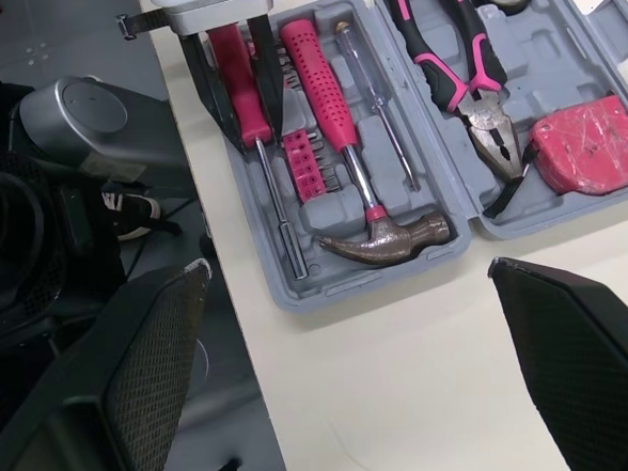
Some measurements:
### Depth of point <329, 308> from the viewer? Report lengths in cm. Number only.
24.8

### Which is the closer of the two, point <567, 238> or point <170, 366>?
point <170, 366>

### Looking at this photo, what's the depth of point <236, 294>? Report lengths in cm. Number only.
25.7

### Tell me the distance from the camera to point <168, 394>. Report lengths in cm. Number only.
7.6

### I'd like the distance from the camera to point <619, 61>. Report lengths in cm. Number only.
24.9

